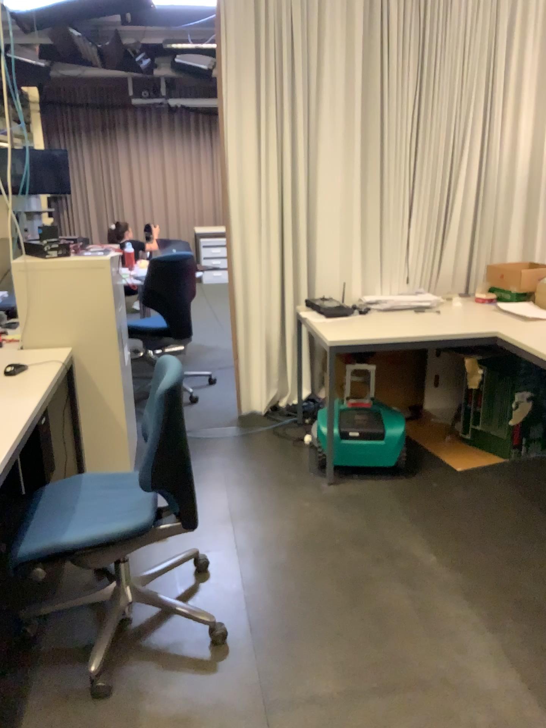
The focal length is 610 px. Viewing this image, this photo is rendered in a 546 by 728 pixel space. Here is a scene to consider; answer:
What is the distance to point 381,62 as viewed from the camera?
3.38m

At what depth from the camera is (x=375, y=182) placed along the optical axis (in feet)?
11.8

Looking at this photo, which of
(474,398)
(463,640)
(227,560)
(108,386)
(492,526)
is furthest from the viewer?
(474,398)

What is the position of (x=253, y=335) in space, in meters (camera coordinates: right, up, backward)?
(-0.13, 0.16, -3.72)

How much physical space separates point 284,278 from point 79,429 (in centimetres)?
154

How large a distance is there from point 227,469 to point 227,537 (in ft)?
2.09

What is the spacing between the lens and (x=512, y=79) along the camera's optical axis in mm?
3504

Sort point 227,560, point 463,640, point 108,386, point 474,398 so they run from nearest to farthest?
point 463,640 → point 227,560 → point 108,386 → point 474,398

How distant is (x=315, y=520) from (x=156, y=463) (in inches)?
41.5

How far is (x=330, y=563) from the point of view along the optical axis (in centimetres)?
238

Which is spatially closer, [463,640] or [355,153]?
[463,640]

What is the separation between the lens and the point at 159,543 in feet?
8.02

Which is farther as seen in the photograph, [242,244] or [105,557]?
[242,244]

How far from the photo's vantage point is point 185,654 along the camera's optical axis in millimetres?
1934

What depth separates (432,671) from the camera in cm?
186

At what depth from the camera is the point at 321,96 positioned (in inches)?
133

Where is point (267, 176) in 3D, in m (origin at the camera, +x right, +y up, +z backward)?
(-0.04, 1.07, -3.50)

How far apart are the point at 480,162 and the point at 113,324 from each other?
2360mm

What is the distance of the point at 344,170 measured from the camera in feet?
11.6

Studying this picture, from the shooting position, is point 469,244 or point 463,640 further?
point 469,244

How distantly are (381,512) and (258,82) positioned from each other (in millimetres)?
2350

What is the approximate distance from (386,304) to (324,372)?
0.73m

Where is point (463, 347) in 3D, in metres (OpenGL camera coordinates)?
(0.95, 0.08, -3.06)
